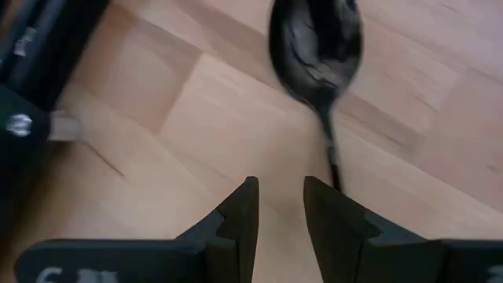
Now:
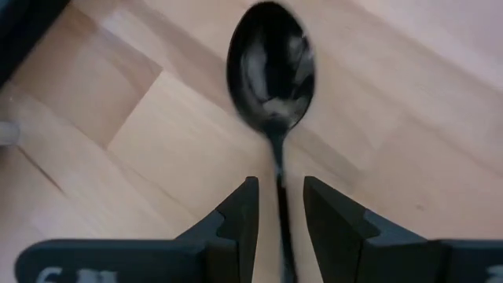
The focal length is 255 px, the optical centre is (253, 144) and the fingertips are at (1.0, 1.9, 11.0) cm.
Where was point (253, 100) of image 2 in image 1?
[298, 70]
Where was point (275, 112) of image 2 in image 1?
[321, 80]
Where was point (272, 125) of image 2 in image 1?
[319, 95]
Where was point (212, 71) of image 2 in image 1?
[252, 49]
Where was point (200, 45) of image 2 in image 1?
[238, 24]
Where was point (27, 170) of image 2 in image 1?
[92, 160]
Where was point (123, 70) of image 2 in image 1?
[165, 57]
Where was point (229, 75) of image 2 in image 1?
[271, 47]
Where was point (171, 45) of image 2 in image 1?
[209, 27]
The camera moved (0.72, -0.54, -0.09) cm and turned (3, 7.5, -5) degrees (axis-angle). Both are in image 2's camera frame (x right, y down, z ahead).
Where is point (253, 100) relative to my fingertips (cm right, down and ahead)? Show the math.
Match in image 1: (298, 70)
Lens distortion: small
Without the rotation = (298, 70) rotated by (-3, -7.5, 5) degrees = (269, 88)
Disparity in x = 269 - 253 = 16 px
Pixels from centre = 269 - 253 = 16 px
Depth = (focal length * move right - pixels from centre * move ahead) / disparity = (255 * 0.72 - 16 * (-0.09)) / 16 = (183.6 - (-1.44)) / 16 = 185.04 / 16 = 11.6 cm
Right of the camera = (x - centre x) * depth / focal length = (253 - 253) * 11.6 / 255 = 0.0 cm
Down from the camera = (y - centre y) * depth / focal length = (100 - 144) * 11.6 / 255 = -2.0 cm
Offset = (right, down, depth) - fingertips = (0.0, -2.0, 11.6) - (1.0, 1.9, 11.0) = (-1.0, -3.9, 0.6) cm
If I closed now, would that point be between the fingertips? no
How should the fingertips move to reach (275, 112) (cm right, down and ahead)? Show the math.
Match in image 1: (321, 80)
Lens distortion: small
Without the rotation = (321, 80) rotated by (-3, -7.5, 5) degrees = (290, 100)
Disparity in x = 290 - 275 = 15 px
Pixels from centre = 290 - 253 = 37 px
Depth = (focal length * move right - pixels from centre * move ahead) / disparity = (255 * 0.72 - 37 * (-0.09)) / 15 = (183.6 - (-3.33)) / 15 = 186.93 / 15 = 12.5 cm
Right of the camera = (x - centre x) * depth / focal length = (275 - 253) * 12.5 / 255 = 1.1 cm
Down from the camera = (y - centre y) * depth / focal length = (112 - 144) * 12.5 / 255 = -1.6 cm
Offset = (right, down, depth) - fingertips = (1.1, -1.6, 12.5) - (1.0, 1.9, 11.0) = (0.1, -3.5, 1.5) cm
If I closed now, would that point be between the fingertips? no
